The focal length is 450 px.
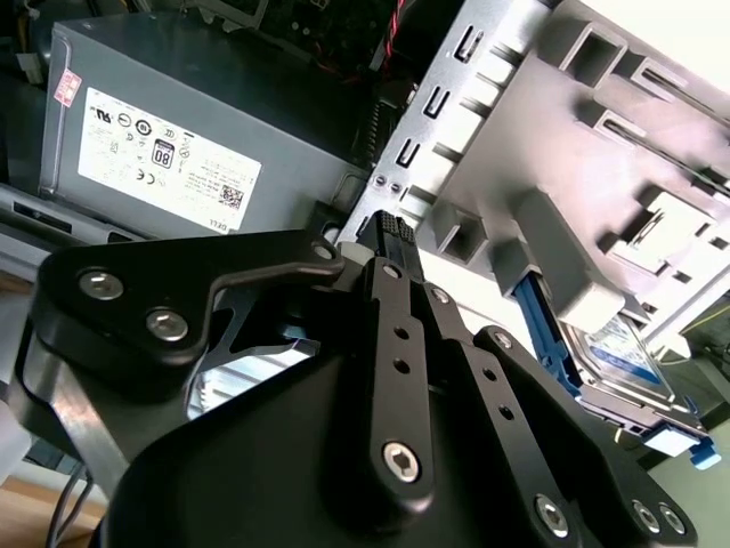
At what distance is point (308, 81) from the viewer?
0.914 ft

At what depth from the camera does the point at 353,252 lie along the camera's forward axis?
0.137m

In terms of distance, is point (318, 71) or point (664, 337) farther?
point (664, 337)

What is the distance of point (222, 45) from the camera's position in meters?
0.254

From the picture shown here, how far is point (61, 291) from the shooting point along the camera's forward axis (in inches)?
2.64

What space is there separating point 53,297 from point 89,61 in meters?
0.161

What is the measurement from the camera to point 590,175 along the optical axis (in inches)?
13.88

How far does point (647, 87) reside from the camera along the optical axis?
294mm

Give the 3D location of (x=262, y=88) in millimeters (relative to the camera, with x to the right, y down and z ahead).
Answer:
(-51, -93, 228)

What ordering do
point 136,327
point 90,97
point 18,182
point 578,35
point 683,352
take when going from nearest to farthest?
point 136,327, point 90,97, point 18,182, point 578,35, point 683,352

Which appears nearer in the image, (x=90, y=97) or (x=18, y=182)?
(x=90, y=97)

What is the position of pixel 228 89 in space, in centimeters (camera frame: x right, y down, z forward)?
(-6.1, -8.3, 20.4)

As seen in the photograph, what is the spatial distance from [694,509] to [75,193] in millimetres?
2191

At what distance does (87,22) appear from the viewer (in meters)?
0.190

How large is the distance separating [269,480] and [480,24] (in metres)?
0.156

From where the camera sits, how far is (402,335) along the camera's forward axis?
9.7 cm

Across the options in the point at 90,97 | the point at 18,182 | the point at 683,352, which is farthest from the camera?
the point at 683,352

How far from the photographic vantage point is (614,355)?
0.311m

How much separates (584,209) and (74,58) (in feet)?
1.160

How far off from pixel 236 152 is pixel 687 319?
0.442 meters

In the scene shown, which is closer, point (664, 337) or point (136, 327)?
point (136, 327)

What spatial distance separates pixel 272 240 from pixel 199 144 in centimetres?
11.5

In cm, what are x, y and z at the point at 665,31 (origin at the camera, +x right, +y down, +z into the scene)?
(20.3, -16.2, 30.1)
